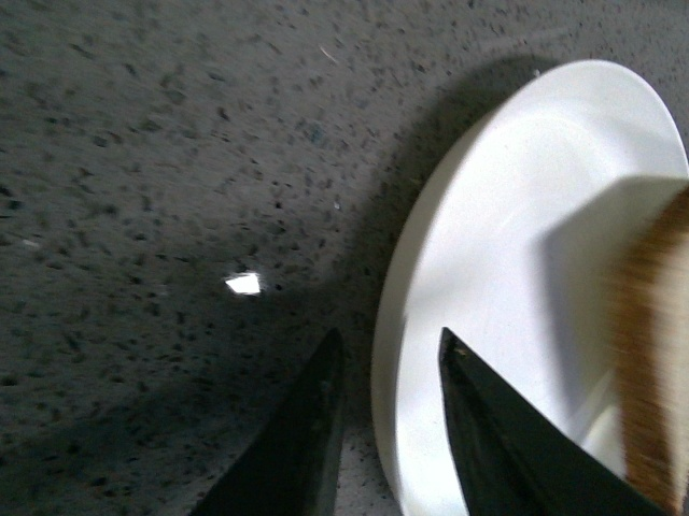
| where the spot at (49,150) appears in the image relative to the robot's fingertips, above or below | above |
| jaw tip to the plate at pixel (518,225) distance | 68 millimetres |
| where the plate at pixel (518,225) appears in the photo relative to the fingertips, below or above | above |
